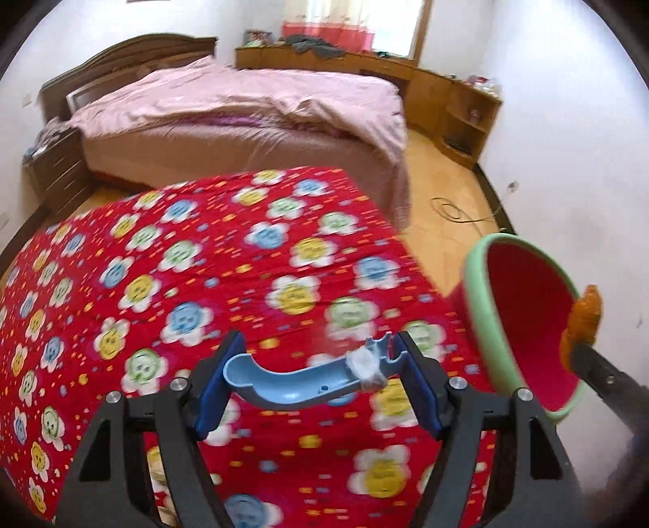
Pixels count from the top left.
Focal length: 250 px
Prompt: how much further is point (x=506, y=179) than point (x=480, y=371) from the cam
Response: 118.8 centimeters

Prompt: In terms of distance from the camera, does point (x=524, y=217) exceed point (x=351, y=317)? Yes or no?
Response: Yes

Prompt: what depth is point (x=429, y=102) at
Response: 211.9 centimeters

Prompt: Depth-wise, which is further back, point (x=476, y=446) or point (x=430, y=369)?
Response: Point (x=430, y=369)

Prompt: Estimate the true distance between point (x=476, y=446) and point (x=351, y=317).
Response: 14.4 centimeters

Prompt: I'd like to know the distance between point (x=430, y=369) and point (x=480, y=371).
Response: 12.4 centimeters

